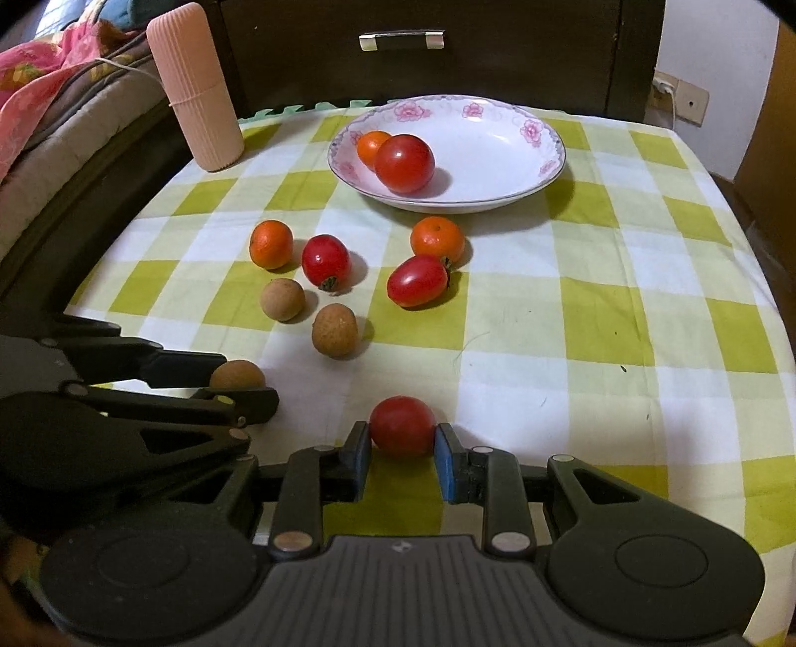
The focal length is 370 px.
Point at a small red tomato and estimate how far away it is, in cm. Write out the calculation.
Position in the image: (401, 424)
Edges: (402, 395), (402, 458)
Size in the image = 458 - 395 = 63 px
Physical size: about 2.5 cm
Distance = focal length * physical size / size in the image = 370 * 2.5 / 63 = 14.7 cm
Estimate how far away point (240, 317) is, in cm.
22.2
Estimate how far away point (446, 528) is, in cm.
14.8
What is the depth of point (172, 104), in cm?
24.8
